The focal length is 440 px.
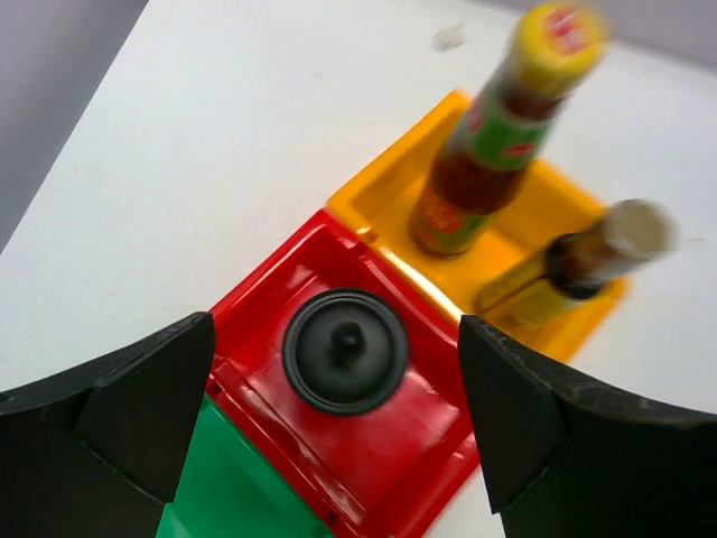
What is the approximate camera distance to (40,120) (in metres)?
0.365

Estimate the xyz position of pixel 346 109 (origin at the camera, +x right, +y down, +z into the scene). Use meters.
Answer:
(-0.003, -0.137, 0.367)

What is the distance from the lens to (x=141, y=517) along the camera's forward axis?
0.100m

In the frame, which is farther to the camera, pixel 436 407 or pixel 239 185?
pixel 239 185

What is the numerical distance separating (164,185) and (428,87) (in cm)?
23.4

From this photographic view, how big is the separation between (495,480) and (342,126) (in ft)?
1.017

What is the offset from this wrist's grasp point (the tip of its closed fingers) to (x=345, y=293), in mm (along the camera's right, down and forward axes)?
(3, -7, 61)

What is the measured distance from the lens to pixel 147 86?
14.55 inches

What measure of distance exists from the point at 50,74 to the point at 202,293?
0.233 m

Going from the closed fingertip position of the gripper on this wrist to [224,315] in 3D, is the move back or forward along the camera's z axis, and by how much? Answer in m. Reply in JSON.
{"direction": "forward", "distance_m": 0.091}

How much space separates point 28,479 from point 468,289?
0.973ft

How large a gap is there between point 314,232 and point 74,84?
0.961ft

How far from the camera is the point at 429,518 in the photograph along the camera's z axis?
253 millimetres

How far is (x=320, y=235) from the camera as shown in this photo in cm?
25.8

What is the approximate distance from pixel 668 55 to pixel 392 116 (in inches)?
10.11

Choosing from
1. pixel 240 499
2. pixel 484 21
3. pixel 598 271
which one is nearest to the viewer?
pixel 598 271

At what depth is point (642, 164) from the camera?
361 mm

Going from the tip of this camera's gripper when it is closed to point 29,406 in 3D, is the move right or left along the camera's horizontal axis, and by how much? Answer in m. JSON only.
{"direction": "left", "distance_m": 0.047}

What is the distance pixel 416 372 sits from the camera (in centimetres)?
31.0

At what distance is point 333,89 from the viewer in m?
0.372

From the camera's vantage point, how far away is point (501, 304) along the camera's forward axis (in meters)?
0.275

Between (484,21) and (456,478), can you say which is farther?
(484,21)

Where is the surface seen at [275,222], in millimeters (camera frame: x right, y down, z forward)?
(-58, -39, 340)

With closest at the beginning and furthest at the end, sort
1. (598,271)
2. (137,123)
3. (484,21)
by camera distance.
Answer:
(598,271), (137,123), (484,21)

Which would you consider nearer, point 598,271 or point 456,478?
point 598,271

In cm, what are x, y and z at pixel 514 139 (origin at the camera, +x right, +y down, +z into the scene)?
(7.2, -5.9, 19.2)

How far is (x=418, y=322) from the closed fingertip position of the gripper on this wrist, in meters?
0.111
